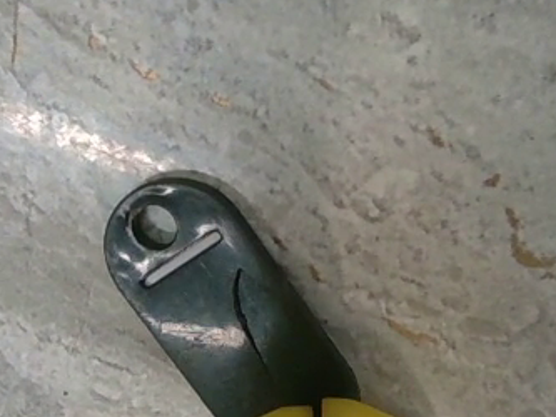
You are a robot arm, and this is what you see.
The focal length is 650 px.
nearer to lens (point column 324, row 147 / point column 42, row 329): point column 324, row 147
measured depth of point column 530, row 384 (meters): 0.09
camera depth of point column 227, row 22 (meters): 0.08
spatial distance point column 227, row 22 to point column 324, row 147 (meters): 0.02
point column 459, row 194 camera distance (meters): 0.09
